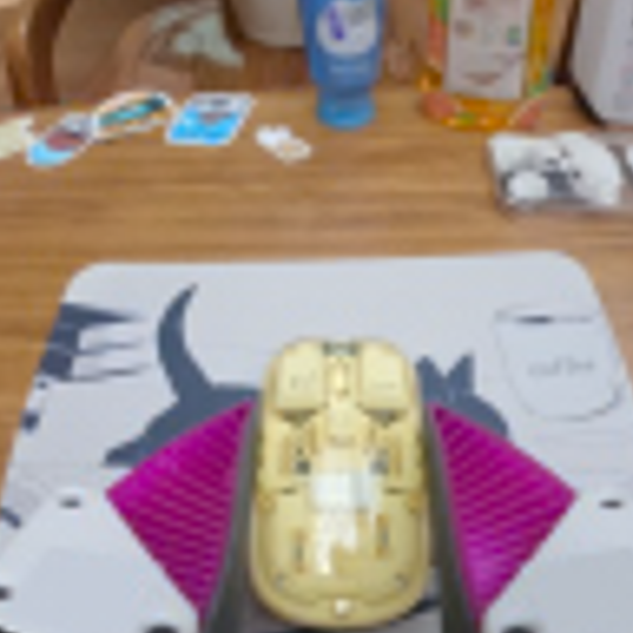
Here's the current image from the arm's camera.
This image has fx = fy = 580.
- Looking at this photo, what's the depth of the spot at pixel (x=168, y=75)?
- About 0.751 metres.
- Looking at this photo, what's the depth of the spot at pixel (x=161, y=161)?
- About 0.343 metres.
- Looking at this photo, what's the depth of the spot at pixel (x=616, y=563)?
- About 0.083 metres.
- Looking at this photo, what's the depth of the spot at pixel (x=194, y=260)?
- About 0.289 metres.
